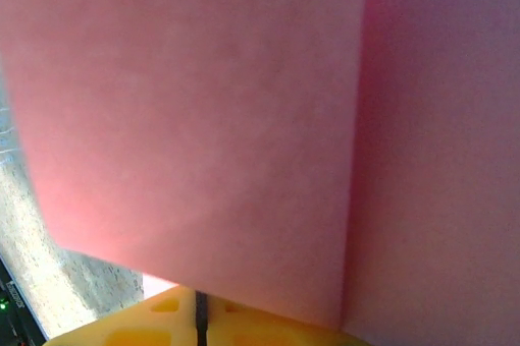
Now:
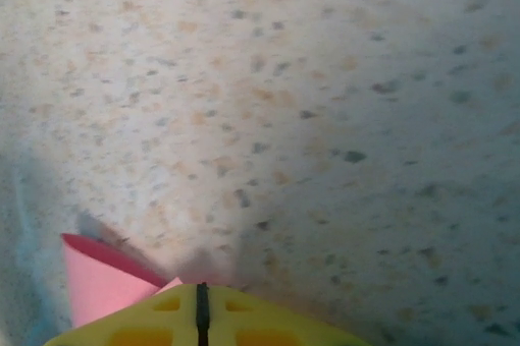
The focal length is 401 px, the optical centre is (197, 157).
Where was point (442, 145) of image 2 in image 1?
out of view
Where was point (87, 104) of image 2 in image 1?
out of view
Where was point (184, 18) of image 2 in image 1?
out of view
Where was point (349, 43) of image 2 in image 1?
out of view
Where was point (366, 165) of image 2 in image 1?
out of view
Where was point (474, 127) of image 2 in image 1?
out of view
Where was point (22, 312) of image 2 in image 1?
hidden
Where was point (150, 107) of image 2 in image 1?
out of view
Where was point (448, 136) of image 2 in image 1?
out of view
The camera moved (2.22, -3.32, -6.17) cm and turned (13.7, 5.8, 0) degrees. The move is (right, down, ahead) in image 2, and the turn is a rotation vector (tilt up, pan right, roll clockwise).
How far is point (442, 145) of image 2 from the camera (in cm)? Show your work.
In image 1: out of view, so can't triangulate
Estimated depth ≈ 6.1 cm
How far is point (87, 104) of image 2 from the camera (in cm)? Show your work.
In image 1: out of view, so can't triangulate
Estimated depth ≈ 13.3 cm
